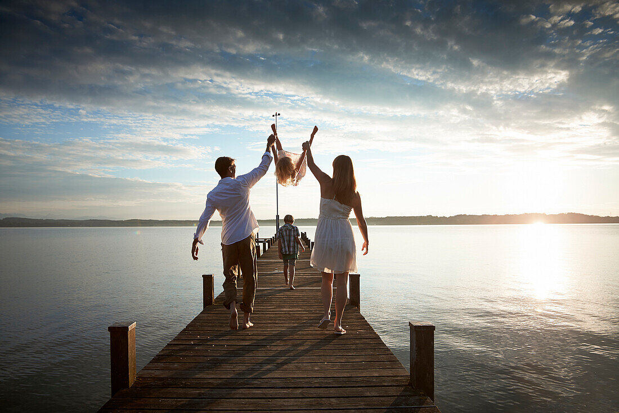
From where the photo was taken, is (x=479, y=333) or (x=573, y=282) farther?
(x=573, y=282)

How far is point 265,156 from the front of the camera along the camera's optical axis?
5027 millimetres

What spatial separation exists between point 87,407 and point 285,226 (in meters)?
5.05

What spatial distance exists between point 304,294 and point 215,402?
5372mm

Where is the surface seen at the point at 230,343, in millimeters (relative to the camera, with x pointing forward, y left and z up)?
(4797, 985, -1711)

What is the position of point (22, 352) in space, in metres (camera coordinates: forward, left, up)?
(9.97, 7.44, -3.79)

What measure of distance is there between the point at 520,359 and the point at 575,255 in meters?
37.9

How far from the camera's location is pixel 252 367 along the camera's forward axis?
13.2ft

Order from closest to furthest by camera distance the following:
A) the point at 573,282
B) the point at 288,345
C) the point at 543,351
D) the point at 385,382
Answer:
the point at 385,382, the point at 288,345, the point at 543,351, the point at 573,282

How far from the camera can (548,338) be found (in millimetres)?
10992

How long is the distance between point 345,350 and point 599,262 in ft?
119

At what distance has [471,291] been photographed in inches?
773

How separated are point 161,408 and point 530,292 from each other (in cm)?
2073

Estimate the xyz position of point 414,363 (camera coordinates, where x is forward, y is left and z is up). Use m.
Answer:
(3.49, -0.95, -1.42)

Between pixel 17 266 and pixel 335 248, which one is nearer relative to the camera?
pixel 335 248

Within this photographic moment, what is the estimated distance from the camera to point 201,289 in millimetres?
19219

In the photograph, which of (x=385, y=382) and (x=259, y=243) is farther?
(x=259, y=243)

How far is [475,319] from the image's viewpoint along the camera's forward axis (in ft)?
44.2

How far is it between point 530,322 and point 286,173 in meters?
12.0

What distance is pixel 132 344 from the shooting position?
3619mm

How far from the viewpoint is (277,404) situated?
323 centimetres

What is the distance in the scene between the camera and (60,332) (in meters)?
11.9

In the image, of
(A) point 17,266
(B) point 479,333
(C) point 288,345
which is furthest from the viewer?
(A) point 17,266
